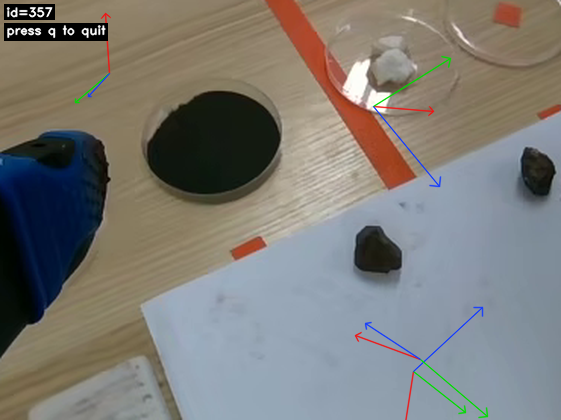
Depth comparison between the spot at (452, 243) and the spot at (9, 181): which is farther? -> The spot at (452, 243).
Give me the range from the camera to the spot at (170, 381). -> 311 millimetres.
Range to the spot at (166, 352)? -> 318 millimetres.
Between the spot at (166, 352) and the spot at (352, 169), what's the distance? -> 152 millimetres.
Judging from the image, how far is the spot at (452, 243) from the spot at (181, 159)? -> 169 millimetres.
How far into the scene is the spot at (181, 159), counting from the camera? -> 368 millimetres.
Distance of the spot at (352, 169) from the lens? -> 367 millimetres.
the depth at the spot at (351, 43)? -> 413 millimetres.
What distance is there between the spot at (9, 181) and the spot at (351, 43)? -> 357 millimetres.
